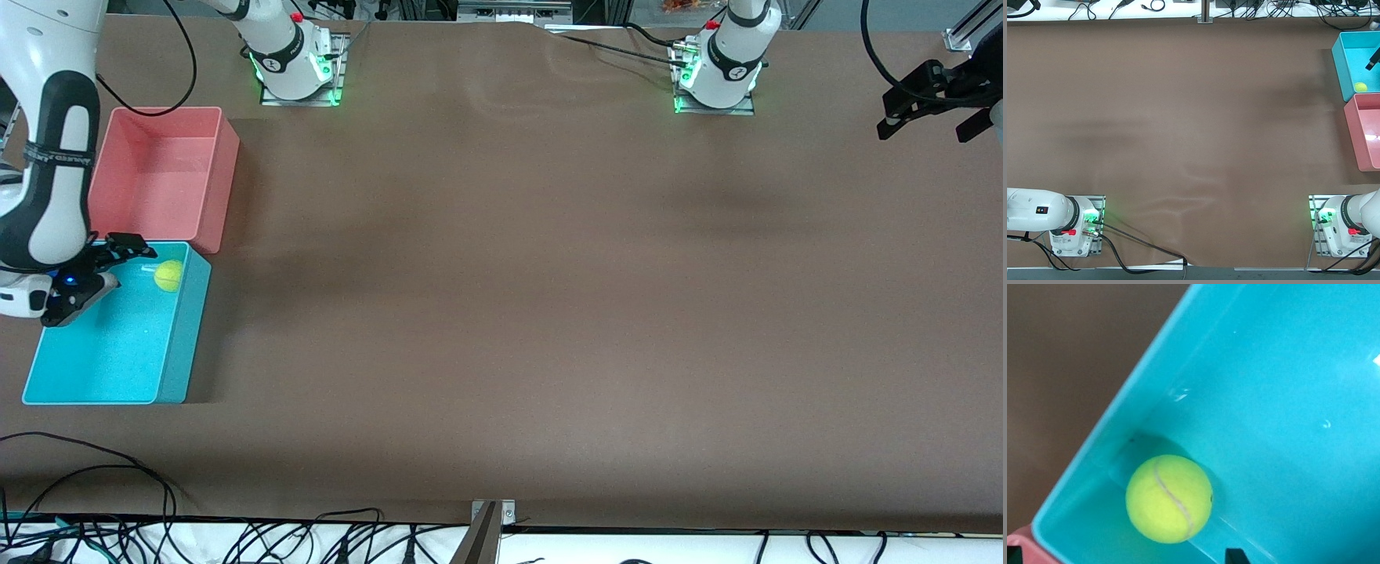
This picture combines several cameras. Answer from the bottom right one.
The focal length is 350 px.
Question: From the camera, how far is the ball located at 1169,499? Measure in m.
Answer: I'd estimate 0.250 m.

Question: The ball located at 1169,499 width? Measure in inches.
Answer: The ball located at 1169,499: about 2.7 in.

